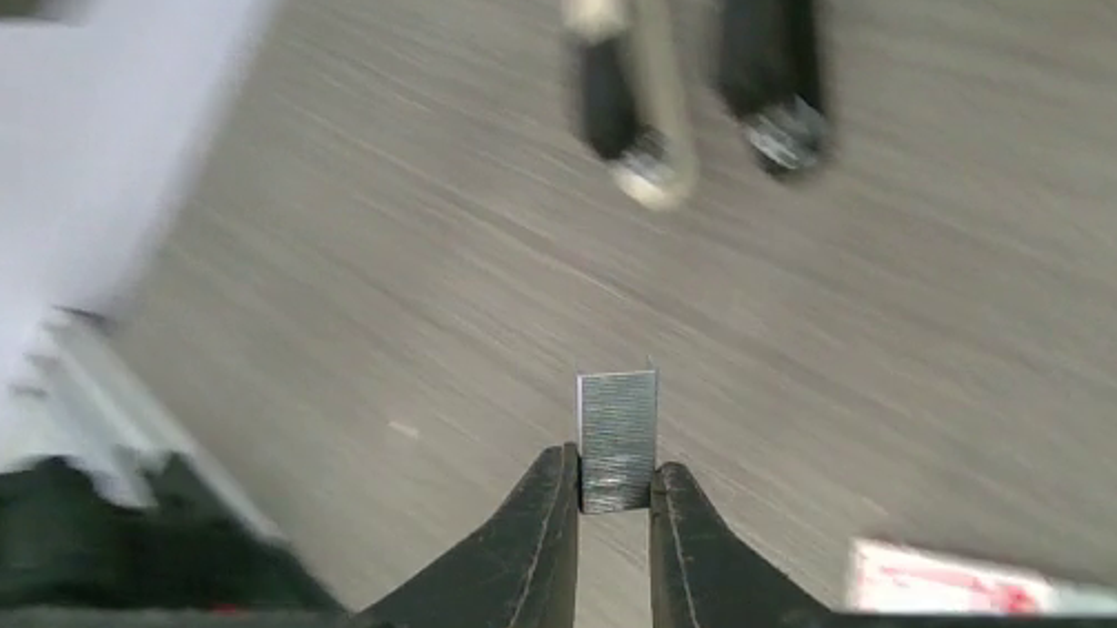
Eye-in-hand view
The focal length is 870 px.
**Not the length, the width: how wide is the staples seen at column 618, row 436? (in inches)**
Around 0.5 inches across.

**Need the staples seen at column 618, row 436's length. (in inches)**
Estimated 0.9 inches.

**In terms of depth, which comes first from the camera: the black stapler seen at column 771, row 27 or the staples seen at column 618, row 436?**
the staples

